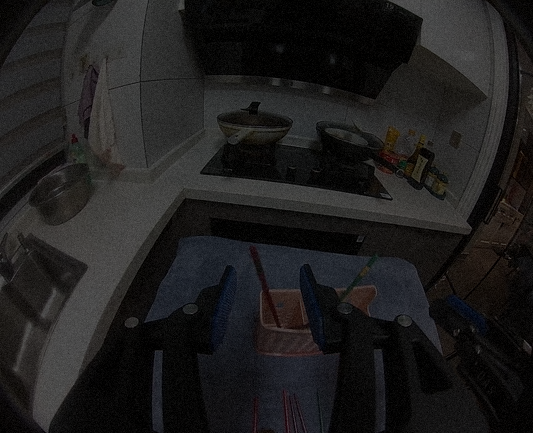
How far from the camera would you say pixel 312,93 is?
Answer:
~91.8 centimeters.
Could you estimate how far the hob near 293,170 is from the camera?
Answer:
~73.3 centimeters.
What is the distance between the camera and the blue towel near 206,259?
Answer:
~47.9 centimeters.
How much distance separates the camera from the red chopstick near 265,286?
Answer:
~26.5 centimeters.
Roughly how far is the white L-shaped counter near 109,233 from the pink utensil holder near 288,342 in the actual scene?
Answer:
~49.4 centimeters.
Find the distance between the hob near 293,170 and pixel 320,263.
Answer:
~37.2 centimeters.
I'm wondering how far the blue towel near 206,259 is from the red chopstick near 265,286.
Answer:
~25.8 centimeters.
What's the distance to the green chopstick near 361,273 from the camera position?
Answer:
~26.7 centimeters.
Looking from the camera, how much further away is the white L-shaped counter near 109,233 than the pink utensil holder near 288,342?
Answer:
~16.0 centimeters.
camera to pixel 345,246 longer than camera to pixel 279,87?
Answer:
No.
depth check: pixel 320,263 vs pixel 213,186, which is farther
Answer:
Pixel 213,186.
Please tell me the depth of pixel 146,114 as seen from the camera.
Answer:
~52.1 centimeters.
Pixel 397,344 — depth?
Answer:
~5.4 centimeters.
